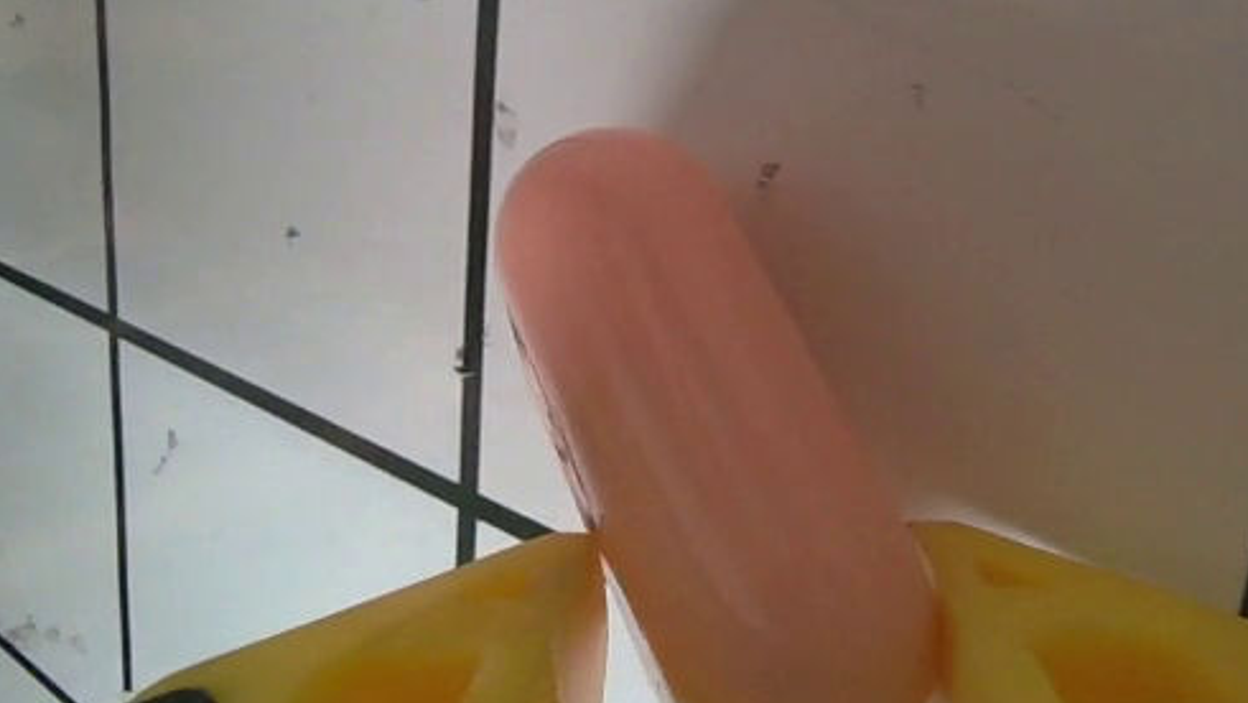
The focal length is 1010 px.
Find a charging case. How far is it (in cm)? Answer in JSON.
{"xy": [706, 434], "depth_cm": 8.4}
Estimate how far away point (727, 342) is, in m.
0.088
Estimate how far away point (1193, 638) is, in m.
0.067
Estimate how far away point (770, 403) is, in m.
0.085
